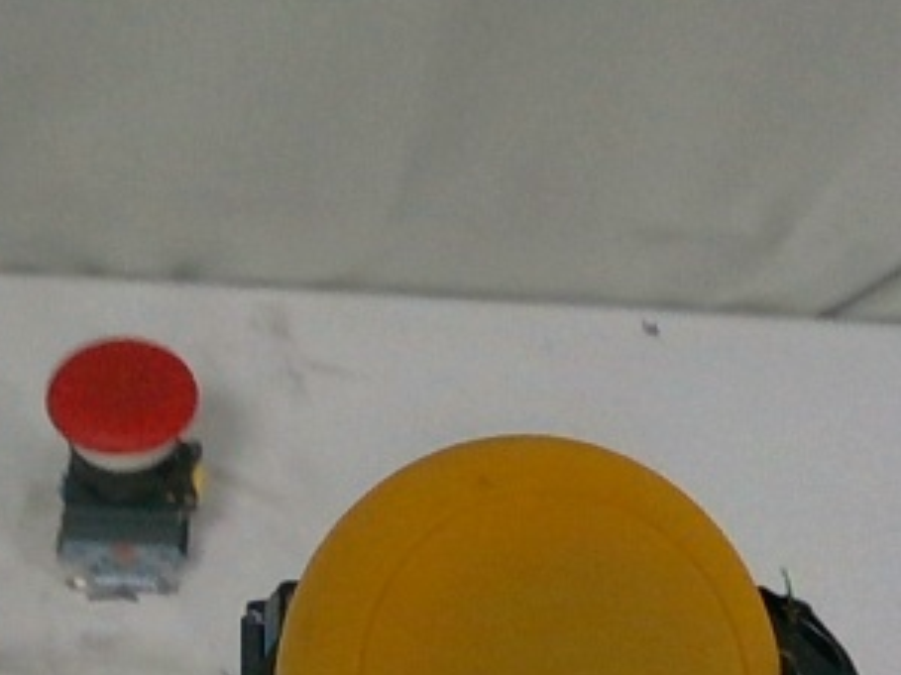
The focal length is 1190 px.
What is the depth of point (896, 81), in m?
0.37
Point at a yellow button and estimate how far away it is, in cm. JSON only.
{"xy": [533, 664], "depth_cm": 8.1}
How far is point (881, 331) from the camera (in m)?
0.48
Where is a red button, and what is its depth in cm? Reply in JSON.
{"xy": [123, 396], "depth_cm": 30.5}
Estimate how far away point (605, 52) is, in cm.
34.9
